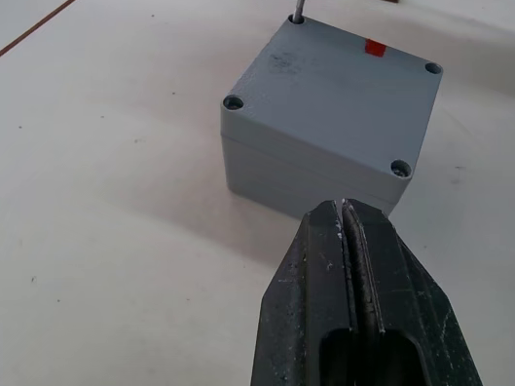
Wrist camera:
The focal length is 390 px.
- Estimate the lid's real width, not how big it looks in the image. Answer in meters.
- 0.074m
- The small metal screw — depth in meters?
- 0.174m
- how far away is the small metal screw from the lid
Answer in meters.
- 0.049m
